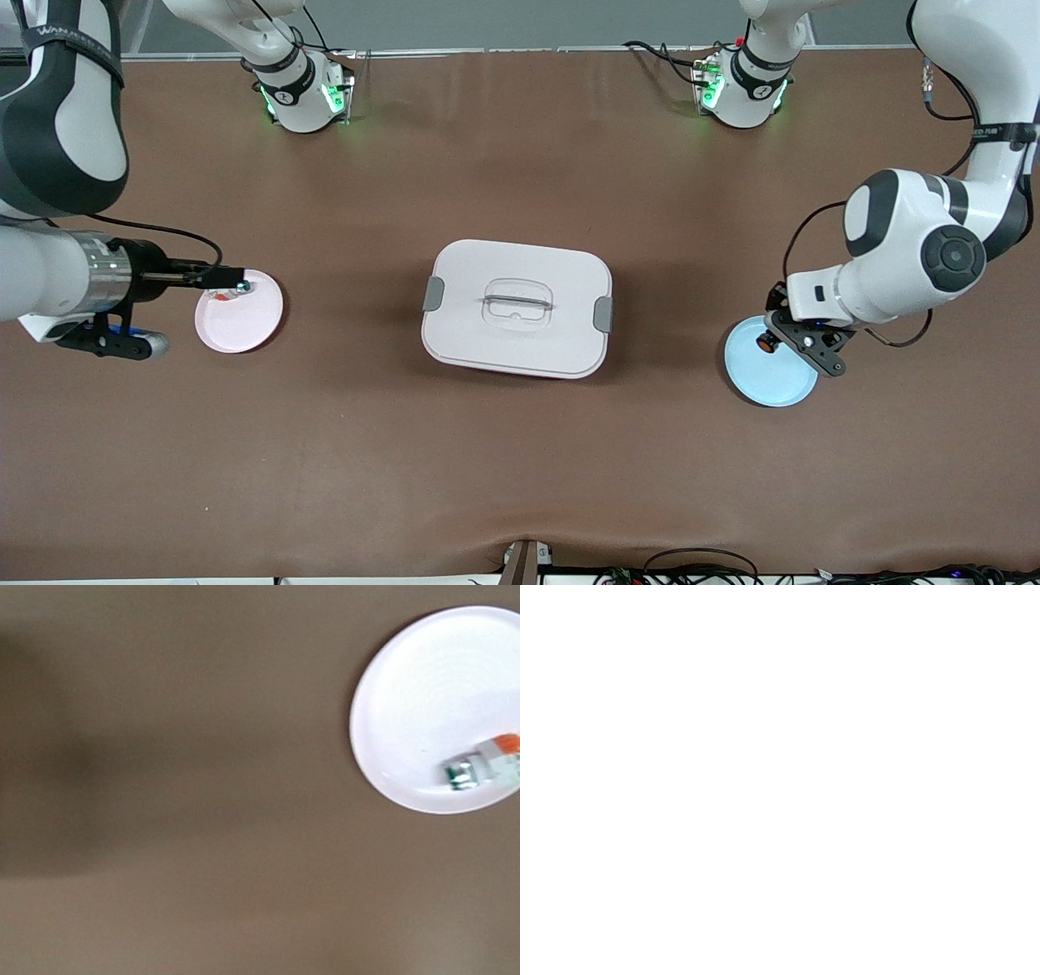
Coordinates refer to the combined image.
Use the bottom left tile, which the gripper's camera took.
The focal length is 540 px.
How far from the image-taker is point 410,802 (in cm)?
51.4

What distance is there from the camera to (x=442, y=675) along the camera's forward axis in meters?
0.469

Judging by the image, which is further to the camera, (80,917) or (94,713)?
(80,917)

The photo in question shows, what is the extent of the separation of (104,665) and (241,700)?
122mm

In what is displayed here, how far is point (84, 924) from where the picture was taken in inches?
24.03

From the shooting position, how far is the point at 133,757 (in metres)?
0.519

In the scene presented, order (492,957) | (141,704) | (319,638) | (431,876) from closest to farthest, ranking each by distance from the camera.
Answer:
(319,638), (141,704), (431,876), (492,957)

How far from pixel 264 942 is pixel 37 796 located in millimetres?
292

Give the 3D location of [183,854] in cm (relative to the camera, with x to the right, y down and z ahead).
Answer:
(-8.0, 7.8, 56.3)

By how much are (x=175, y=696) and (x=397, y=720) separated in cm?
19.9

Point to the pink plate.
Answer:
(433, 673)

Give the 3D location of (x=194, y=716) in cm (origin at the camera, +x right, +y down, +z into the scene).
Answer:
(-5.9, -5.6, 49.9)

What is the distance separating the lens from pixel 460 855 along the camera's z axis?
549 mm

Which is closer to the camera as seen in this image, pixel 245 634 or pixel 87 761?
pixel 245 634

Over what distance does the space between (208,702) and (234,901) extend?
0.733ft

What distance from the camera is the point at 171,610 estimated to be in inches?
18.13

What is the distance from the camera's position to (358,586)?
1.464 feet

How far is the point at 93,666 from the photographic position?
0.483 m
